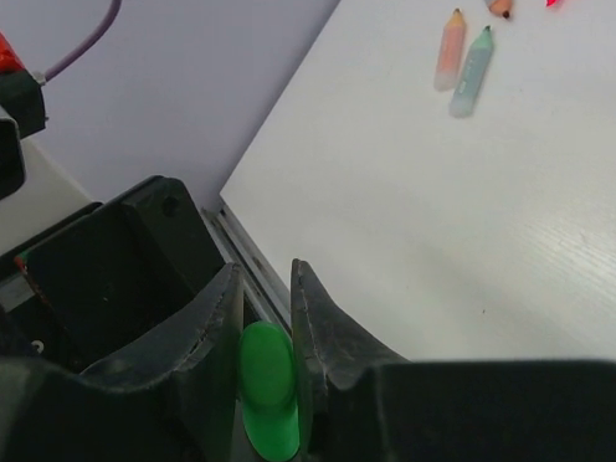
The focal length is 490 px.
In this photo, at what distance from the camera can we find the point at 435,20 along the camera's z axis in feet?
1.87

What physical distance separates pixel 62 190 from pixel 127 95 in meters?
0.58

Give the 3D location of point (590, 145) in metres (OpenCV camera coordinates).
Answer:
(0.224, -0.068, 0.393)

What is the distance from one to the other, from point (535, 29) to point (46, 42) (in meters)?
0.58

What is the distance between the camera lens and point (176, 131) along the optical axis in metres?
0.75

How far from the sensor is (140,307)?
0.599 ft

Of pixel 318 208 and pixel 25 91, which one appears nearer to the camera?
pixel 25 91

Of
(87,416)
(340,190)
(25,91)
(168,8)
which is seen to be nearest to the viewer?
(87,416)

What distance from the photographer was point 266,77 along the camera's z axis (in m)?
0.77

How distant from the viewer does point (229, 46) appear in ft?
2.36

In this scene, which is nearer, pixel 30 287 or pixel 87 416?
pixel 87 416

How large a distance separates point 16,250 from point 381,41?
0.57 metres

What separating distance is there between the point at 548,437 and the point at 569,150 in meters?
0.43

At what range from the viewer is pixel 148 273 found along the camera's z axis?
184 millimetres

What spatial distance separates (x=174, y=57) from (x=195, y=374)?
27.77 inches

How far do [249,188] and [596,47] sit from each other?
477mm

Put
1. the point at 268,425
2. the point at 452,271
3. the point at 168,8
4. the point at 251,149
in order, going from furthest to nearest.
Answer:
the point at 251,149 > the point at 168,8 > the point at 452,271 > the point at 268,425

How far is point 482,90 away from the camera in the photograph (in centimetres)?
49.0

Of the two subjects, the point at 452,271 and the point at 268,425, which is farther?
the point at 452,271

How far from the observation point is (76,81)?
2.145 feet

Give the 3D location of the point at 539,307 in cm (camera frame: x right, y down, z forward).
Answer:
(17.5, 5.7, 38.0)

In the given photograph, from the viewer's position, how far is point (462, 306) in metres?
0.43

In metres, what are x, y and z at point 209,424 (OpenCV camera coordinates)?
(-0.015, 0.029, 0.074)
